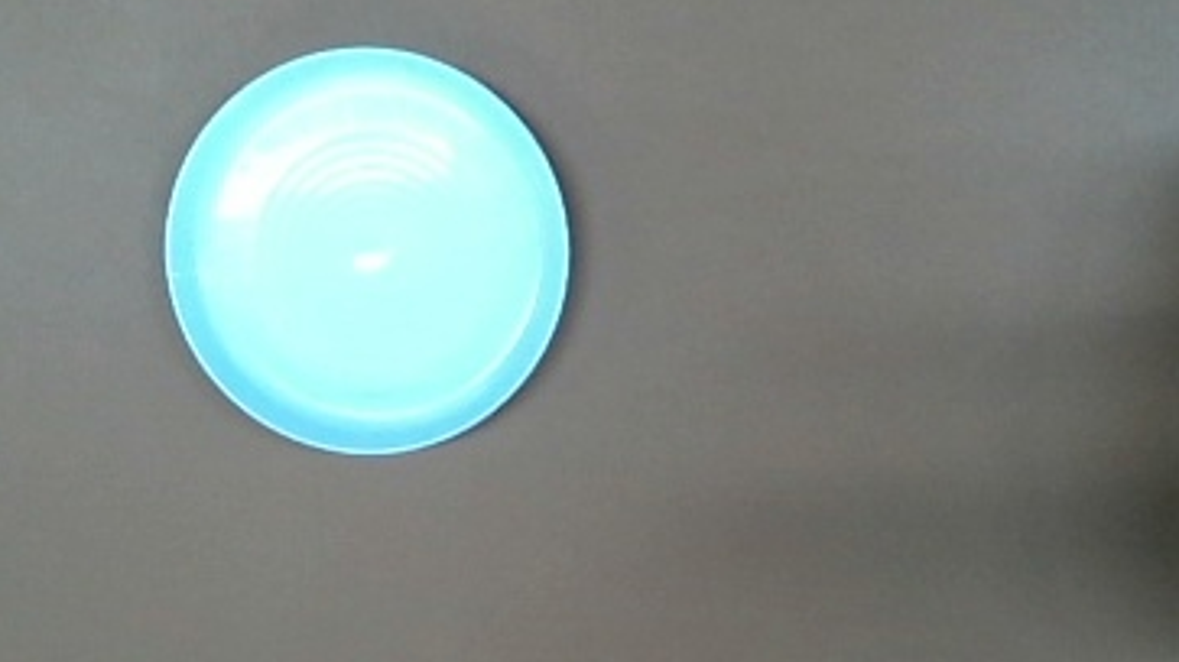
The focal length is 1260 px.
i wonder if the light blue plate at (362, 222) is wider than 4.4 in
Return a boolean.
true
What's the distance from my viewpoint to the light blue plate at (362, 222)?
roughly 58.6 cm
